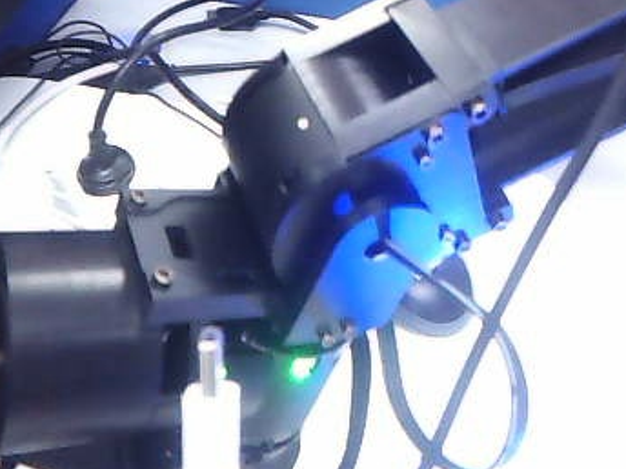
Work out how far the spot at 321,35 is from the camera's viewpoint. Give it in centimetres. It's about 22.6 centimetres away.
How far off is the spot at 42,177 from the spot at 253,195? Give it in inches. I get 13.8 inches.
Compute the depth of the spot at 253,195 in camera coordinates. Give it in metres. The camera is 0.231 metres from the spot at 253,195.
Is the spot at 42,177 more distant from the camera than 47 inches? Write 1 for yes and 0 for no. 0
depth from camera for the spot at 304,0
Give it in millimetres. Approximately 751 millimetres.
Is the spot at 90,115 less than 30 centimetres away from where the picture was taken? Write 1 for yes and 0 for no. 0
